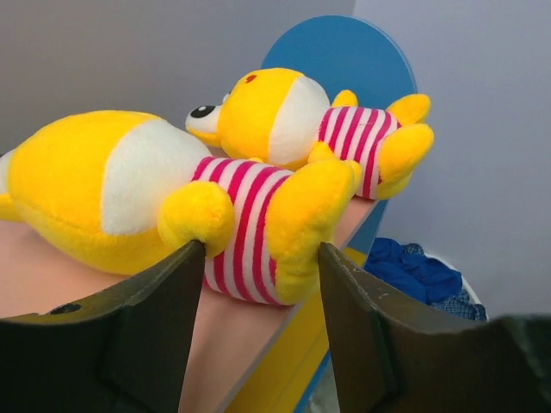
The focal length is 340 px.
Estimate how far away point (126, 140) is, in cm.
15.7
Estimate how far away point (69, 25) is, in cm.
29.3
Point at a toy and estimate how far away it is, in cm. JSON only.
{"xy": [278, 120], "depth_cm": 26.2}
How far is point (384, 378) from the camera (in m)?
0.062
